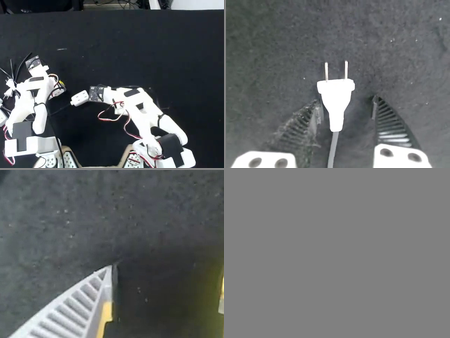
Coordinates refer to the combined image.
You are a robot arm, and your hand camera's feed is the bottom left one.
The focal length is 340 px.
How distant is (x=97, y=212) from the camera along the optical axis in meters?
0.11

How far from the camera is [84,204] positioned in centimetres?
10.9

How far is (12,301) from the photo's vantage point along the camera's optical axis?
12.2 centimetres

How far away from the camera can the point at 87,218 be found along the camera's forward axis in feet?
0.36

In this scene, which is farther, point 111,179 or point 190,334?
point 190,334

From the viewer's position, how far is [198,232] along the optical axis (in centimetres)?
11.3

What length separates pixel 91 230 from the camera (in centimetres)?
11.2

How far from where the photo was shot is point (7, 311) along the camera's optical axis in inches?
4.86

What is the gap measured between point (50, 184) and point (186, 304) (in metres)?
0.06

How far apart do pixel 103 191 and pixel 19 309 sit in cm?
5.0

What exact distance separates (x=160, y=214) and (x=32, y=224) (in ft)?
0.14

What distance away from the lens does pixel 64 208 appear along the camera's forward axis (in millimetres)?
110

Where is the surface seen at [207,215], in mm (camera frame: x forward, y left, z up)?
(111, -32, 13)

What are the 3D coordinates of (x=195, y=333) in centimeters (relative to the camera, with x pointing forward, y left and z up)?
(12.7, -3.1, -3.0)

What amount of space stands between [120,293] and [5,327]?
0.136 feet

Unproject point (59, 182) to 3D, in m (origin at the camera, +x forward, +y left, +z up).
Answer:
(0.107, 0.016, 0.022)

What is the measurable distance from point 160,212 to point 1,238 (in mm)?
51

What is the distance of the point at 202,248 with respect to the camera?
11.5cm

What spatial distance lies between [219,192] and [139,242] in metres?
0.03
